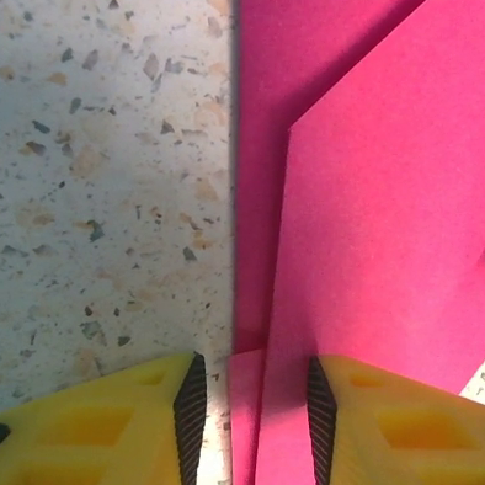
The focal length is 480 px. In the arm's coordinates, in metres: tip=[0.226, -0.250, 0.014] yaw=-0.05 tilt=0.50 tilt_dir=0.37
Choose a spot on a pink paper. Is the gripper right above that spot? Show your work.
Pink paper: pixel (410, 160)
Where the gripper would land: (247, 364)
Error right in the image ≈ 0.036 m
Error up in the image ≈ 0.039 m
Image right, in the arm's axes = (cos(yaw), sin(yaw)) = (cos(-0.05), sin(-0.05)) = (0.999, -0.050)
Image up, in the arm's axes = (-sin(yaw), cos(yaw)) = (0.050, 0.999)
Move = error right · image right + error up · image up = 0.036 · (0.999, -0.050) + 0.039 · (0.050, 0.999) = (0.038, 0.037) m
New position = tip + move = (0.226, -0.250) + (0.038, 0.037) = (0.264, -0.213) m
Distance to move = √(0.038² + 0.037²) = 0.053 m
Lined up (within 0.02 m)? 0.053 ≥ 0.02, so no
